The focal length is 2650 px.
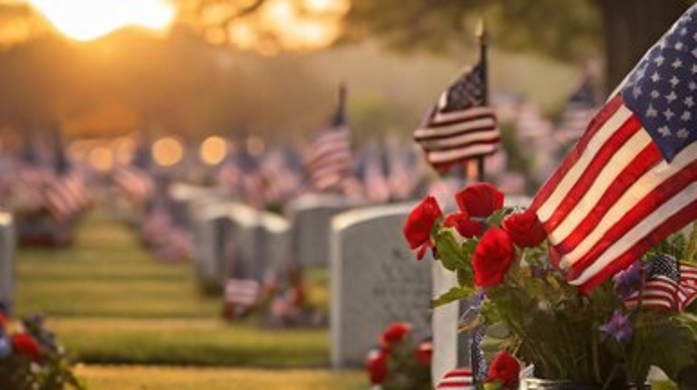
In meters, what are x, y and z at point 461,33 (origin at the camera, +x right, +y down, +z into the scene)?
(2.09, -2.99, 48.94)

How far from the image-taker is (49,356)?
17014 mm

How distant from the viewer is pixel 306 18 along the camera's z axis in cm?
4455

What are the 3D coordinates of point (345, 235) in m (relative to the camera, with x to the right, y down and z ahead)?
(-0.02, 0.32, 20.70)

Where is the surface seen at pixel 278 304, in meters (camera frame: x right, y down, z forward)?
(-0.72, 1.14, 27.56)

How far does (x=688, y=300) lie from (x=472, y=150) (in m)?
6.55

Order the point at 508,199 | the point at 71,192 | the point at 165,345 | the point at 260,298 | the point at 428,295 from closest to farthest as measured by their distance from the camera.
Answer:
1. the point at 508,199
2. the point at 428,295
3. the point at 165,345
4. the point at 260,298
5. the point at 71,192

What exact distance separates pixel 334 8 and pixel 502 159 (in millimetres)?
3853

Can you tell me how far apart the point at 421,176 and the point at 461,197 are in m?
38.0

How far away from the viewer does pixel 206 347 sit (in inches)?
935

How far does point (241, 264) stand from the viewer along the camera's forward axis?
30.7 meters

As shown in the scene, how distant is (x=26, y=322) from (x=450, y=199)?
305 cm

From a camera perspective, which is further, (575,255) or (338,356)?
(338,356)

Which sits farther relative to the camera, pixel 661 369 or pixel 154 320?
pixel 154 320

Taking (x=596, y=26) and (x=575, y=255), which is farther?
(x=596, y=26)

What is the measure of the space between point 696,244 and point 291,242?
1875 centimetres

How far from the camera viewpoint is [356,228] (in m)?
20.6

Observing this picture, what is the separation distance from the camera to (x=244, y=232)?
32497 mm

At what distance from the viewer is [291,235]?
31.4m

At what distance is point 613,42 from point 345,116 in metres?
10.4

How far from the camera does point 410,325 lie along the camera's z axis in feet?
62.6

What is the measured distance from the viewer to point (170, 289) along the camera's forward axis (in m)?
35.9

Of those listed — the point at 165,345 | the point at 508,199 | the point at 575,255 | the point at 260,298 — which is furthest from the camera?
the point at 260,298
